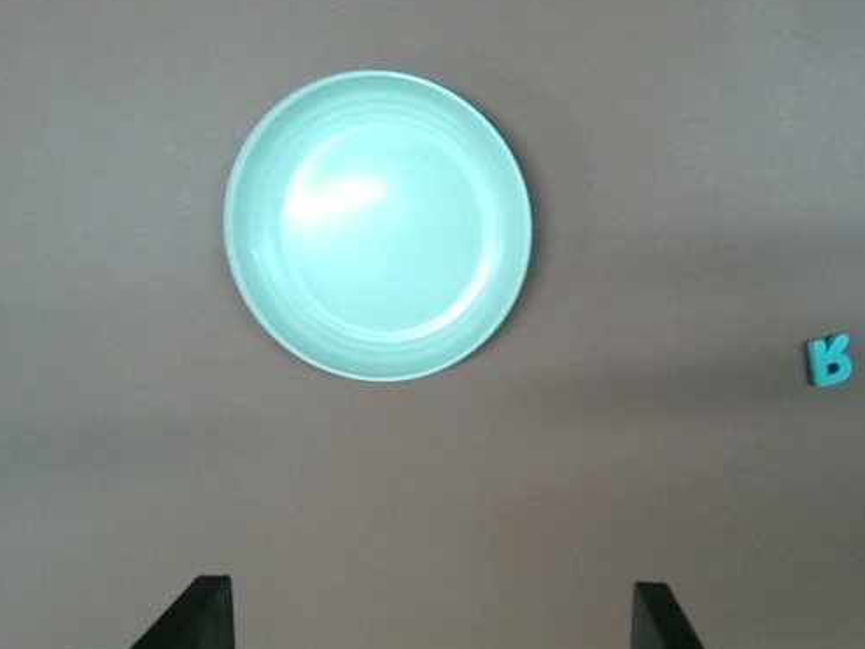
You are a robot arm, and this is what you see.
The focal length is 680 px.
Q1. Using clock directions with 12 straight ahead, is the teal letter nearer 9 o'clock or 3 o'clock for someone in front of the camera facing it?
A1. 9 o'clock

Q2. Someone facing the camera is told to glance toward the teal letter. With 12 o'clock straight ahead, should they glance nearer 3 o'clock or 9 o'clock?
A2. 9 o'clock

